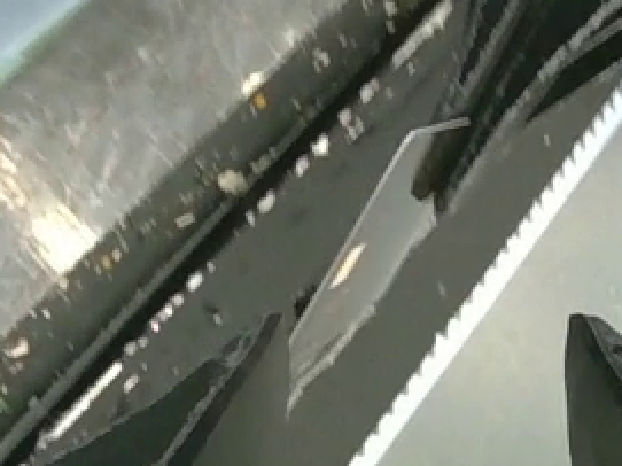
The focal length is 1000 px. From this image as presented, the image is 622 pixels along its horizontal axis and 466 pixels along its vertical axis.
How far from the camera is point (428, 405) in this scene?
448mm

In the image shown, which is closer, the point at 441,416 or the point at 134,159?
the point at 134,159

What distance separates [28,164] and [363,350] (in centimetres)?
16.1

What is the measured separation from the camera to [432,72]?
431 mm

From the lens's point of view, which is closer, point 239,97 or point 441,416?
point 239,97

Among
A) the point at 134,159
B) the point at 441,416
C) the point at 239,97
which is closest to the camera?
the point at 134,159

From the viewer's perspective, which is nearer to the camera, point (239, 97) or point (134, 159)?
point (134, 159)

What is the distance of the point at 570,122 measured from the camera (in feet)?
1.605

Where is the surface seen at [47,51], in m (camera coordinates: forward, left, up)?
(0.324, 0.082, 0.057)

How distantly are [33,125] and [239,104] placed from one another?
78 millimetres

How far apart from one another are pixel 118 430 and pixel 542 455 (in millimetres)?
446

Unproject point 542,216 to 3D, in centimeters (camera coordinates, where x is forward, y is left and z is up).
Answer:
(48.7, -11.6, 0.8)

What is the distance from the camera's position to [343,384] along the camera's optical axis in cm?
41.5

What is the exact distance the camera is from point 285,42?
0.381 metres

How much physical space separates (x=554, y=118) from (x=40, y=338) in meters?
0.269

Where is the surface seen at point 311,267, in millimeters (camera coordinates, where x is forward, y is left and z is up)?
(400, -1, -14)

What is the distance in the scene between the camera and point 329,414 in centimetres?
41.2

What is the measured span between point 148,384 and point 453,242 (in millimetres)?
155

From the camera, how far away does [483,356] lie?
0.470 meters

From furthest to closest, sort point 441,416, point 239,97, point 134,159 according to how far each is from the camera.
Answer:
point 441,416 > point 239,97 > point 134,159

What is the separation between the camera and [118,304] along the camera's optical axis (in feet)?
1.157

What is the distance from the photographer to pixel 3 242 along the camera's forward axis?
12.71 inches

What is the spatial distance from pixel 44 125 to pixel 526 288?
255 millimetres
